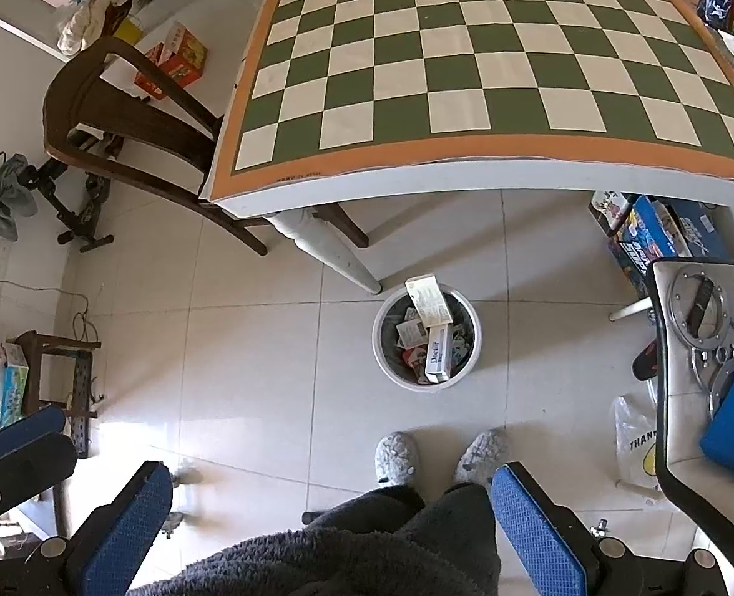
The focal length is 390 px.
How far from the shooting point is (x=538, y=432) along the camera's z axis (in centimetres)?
97.6

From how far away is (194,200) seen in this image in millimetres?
1017

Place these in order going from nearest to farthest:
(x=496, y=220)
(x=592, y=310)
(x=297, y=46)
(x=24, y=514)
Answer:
1. (x=297, y=46)
2. (x=592, y=310)
3. (x=496, y=220)
4. (x=24, y=514)

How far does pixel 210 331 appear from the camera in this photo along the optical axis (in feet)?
4.655

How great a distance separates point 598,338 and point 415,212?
699 mm

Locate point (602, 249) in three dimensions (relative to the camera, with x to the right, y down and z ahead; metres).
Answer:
(0.732, -0.175, 1.038)

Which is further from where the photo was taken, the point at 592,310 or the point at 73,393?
the point at 73,393

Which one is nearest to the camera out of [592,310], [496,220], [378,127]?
[378,127]

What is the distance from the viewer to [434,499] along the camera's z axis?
1015mm

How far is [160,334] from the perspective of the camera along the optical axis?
4.976 ft

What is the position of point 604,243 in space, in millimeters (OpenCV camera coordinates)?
(743, -196, 1040)

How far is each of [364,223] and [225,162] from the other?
2.543 ft

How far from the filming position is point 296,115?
21.30 inches

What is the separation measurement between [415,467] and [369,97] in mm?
919

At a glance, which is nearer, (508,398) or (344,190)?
(344,190)

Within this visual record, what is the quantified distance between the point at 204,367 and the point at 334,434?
0.604 metres

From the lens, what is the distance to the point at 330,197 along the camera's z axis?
553 mm

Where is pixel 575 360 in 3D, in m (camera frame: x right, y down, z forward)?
(0.607, 0.157, 0.994)

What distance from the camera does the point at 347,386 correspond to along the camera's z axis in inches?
46.76

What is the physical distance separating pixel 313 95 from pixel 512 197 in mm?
830

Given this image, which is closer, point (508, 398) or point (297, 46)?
point (297, 46)

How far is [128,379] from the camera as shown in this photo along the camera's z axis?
5.053ft

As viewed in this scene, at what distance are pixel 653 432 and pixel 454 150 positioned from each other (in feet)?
2.972
